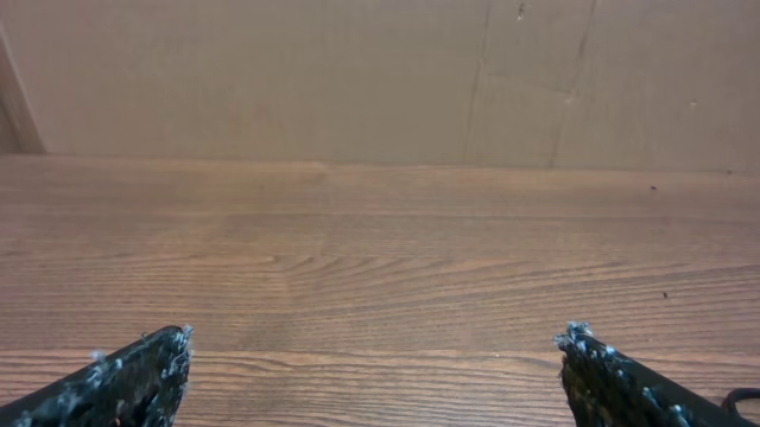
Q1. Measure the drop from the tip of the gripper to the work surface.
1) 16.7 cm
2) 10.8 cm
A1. 1)

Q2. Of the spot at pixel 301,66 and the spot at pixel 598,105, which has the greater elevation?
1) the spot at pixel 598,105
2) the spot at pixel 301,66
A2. 2)

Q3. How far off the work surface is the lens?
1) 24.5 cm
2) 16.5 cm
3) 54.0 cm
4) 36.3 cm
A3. 1)

